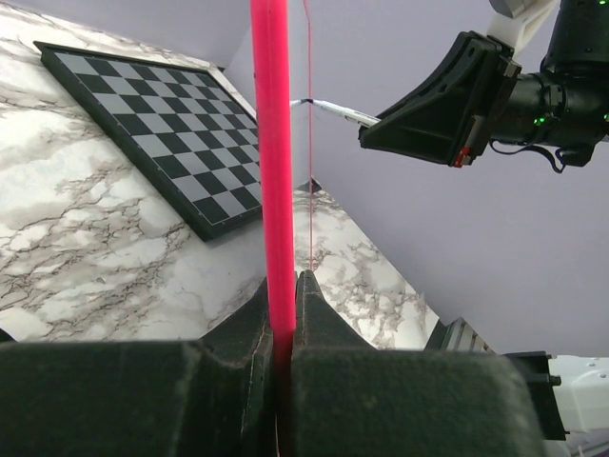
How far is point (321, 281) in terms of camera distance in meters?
0.512

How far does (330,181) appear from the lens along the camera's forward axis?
0.780m

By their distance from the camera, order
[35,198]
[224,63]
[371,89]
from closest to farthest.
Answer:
[35,198] → [371,89] → [224,63]

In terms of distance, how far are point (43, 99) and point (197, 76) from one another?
29.8 centimetres

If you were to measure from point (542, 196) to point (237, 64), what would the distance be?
0.682 metres

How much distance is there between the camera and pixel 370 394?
0.031 meters

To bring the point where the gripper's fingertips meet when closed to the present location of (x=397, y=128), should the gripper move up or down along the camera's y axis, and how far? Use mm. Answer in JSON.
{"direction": "up", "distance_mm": 111}

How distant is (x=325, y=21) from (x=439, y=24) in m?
0.218

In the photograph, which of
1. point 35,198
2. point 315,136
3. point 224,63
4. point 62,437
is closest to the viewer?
point 62,437

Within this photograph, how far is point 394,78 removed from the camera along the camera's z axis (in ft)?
2.251

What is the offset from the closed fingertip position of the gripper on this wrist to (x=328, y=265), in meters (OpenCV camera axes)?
(0.038, 0.029, 0.406)

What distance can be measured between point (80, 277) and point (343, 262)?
379 mm

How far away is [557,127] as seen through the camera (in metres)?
0.310

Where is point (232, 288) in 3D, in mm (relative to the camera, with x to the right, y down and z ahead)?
(-79, 58, 396)

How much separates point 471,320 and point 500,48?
550mm

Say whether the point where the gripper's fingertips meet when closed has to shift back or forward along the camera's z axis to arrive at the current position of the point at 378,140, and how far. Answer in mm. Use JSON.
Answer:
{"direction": "forward", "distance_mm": 188}

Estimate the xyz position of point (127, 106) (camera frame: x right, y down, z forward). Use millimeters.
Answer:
(-222, -157, 459)

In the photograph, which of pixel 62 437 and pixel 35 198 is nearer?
pixel 62 437

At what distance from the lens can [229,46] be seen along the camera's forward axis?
81.4cm

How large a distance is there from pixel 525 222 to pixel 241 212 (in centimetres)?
48.7

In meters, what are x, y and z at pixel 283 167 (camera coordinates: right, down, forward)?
(-0.005, -0.014, 0.080)

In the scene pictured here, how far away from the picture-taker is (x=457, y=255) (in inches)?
27.28

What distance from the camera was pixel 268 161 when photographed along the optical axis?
0.080 metres

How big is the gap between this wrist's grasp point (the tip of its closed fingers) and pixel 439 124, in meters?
0.235

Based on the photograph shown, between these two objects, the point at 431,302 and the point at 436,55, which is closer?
the point at 436,55

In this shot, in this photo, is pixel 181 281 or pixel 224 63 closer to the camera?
pixel 181 281

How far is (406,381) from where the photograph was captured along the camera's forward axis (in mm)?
32
